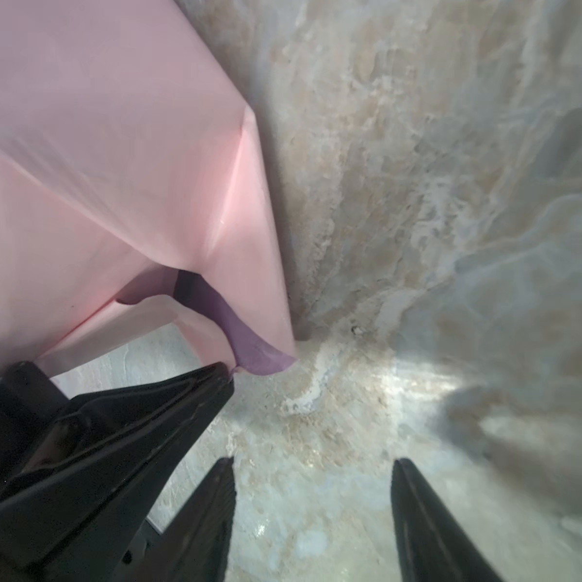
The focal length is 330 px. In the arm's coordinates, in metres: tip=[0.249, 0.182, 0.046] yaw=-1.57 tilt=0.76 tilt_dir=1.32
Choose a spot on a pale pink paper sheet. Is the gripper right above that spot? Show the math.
Pale pink paper sheet: pixel (68, 152)
Going straight down, the gripper lands at: (374, 416)
Offset right in the picture ≈ -0.050 m
Offset up in the picture ≈ 0.083 m
Picture right, in the arm's axes = (cos(yaw), sin(yaw)) = (cos(-1.57), sin(-1.57)) = (0.001, -1.000)
Picture up, in the arm's axes = (-sin(yaw), cos(yaw)) = (1.000, 0.001)
Move = offset right × picture right + offset up × picture up = -0.050 × (0.001, -1.000) + 0.083 × (1.000, 0.001) = (0.083, 0.050) m
New position = tip + move = (0.249, 0.182) + (0.083, 0.050) = (0.332, 0.232) m
Length of the move = √(0.083² + 0.050²) = 0.097 m
Lined up (within 0.02 m)? 0.097 ≥ 0.02, so no
